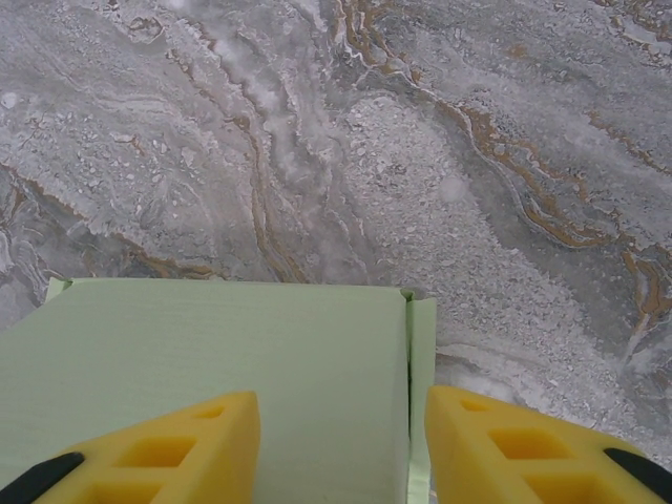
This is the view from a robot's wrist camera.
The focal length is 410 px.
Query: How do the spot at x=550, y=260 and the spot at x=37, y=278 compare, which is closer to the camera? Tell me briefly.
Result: The spot at x=550, y=260.
